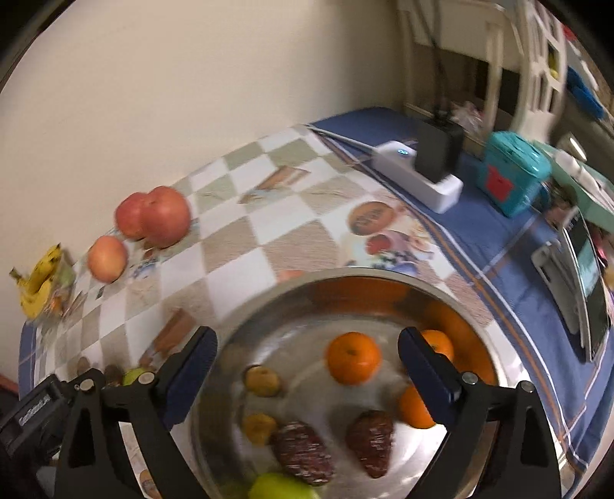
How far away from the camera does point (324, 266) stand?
0.717 feet

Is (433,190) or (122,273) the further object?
(122,273)

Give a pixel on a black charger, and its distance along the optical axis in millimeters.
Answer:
(422, 173), 229 millimeters

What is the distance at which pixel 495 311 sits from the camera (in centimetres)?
16.1

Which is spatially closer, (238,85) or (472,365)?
(472,365)

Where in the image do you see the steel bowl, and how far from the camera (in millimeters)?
[269,307], 182 millimeters

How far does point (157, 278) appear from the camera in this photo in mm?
255

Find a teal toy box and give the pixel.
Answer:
[514, 180]

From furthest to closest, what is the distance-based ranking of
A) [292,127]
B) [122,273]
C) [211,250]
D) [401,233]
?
[292,127] > [122,273] > [211,250] > [401,233]

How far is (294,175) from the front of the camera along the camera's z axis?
0.316m

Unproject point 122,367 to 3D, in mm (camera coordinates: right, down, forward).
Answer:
(-220, 125, 198)

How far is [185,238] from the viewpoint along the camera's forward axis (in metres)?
0.288

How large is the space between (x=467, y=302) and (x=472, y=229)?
88mm

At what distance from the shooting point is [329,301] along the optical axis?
0.622 feet

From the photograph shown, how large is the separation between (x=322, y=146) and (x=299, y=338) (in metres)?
0.290

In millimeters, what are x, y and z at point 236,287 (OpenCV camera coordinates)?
(-68, 23, 223)

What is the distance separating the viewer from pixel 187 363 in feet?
0.251

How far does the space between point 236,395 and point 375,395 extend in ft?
0.365

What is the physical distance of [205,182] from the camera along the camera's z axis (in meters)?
0.348

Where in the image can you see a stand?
(558,288)

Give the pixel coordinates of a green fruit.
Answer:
(280, 488)

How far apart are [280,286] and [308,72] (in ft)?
1.290
